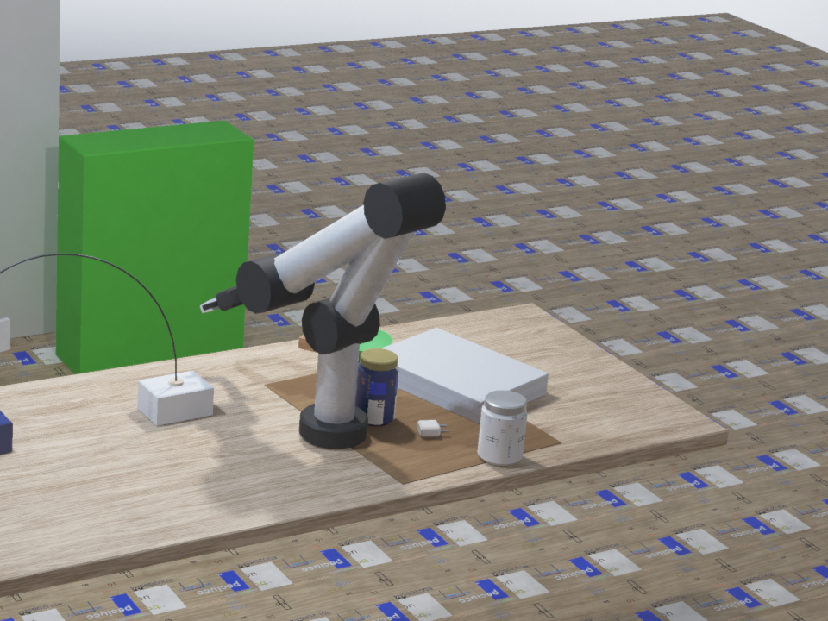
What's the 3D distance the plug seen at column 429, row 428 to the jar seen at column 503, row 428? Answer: 0.15 meters
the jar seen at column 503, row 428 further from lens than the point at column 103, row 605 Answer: no
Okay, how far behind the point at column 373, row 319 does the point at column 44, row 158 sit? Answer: 2.02 meters
